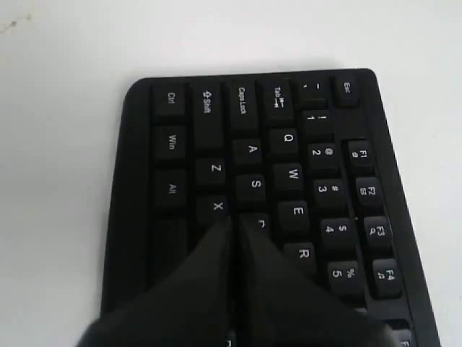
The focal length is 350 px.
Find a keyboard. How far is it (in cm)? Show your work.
Location: (286, 152)
Edges: (113, 182), (407, 210)
Span in the image = √((407 - 113)² + (210 - 182)²) = 295 px
True span ≈ 14.4 cm
Depth = focal length × true span / span in the image = 350 × 14.4 / 295 = 17.1 cm
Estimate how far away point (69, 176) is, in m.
0.188
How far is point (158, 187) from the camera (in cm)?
17.1
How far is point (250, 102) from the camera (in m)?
0.188
